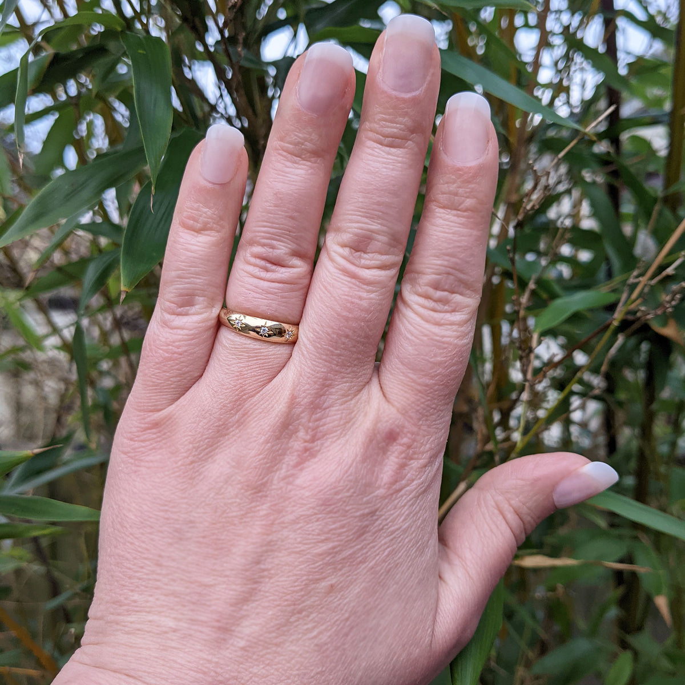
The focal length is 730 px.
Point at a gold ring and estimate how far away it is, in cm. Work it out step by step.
Pixel: (259, 327)
Edge pixels: (218, 316), (297, 337)
Size in pixels = √((297 − 218)² + (337 − 316)²) = 82 px
Physical size ≈ 2.1 cm
Distance from the camera = focal length × physical size / size in pixels = 730 × 2.1 / 82 = 18.7 cm
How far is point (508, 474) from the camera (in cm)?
20.1
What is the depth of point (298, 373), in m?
0.19
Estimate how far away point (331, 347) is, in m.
0.19
